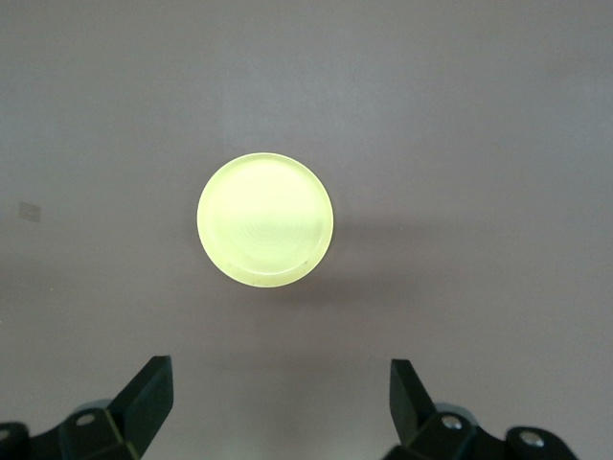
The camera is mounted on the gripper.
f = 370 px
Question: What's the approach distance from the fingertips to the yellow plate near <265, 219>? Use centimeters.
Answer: about 36.0 centimeters

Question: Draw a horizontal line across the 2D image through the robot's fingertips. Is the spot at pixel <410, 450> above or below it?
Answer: below

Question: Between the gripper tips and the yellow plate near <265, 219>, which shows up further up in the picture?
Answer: the yellow plate near <265, 219>

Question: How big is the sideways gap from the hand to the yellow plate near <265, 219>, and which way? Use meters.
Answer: left: 0.046 meters

